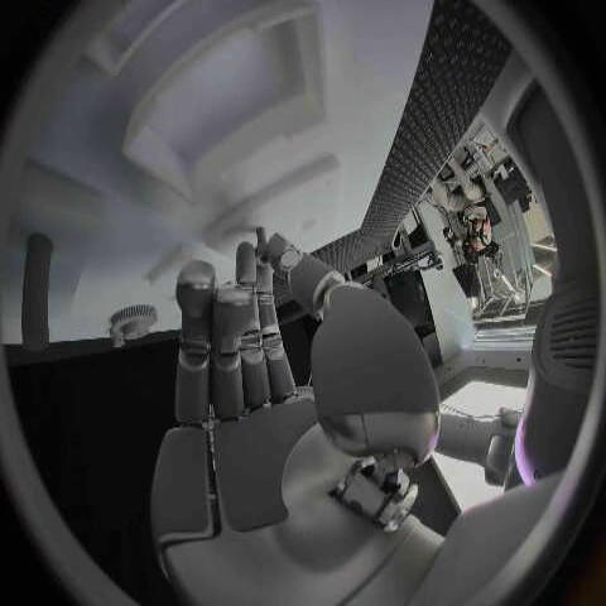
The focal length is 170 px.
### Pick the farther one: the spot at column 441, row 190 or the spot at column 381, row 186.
the spot at column 441, row 190

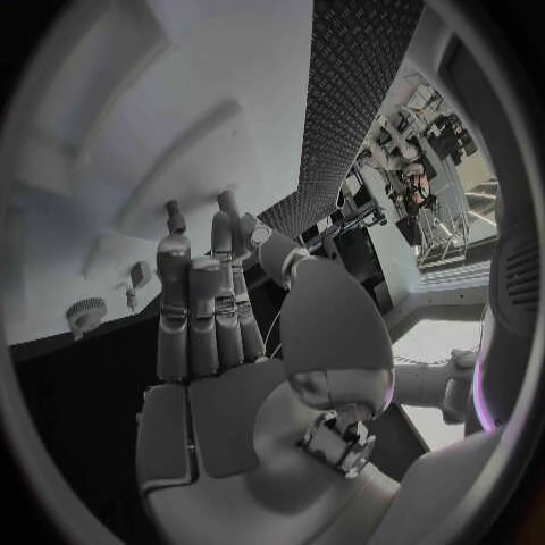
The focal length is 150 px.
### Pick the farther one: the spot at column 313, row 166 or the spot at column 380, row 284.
the spot at column 380, row 284

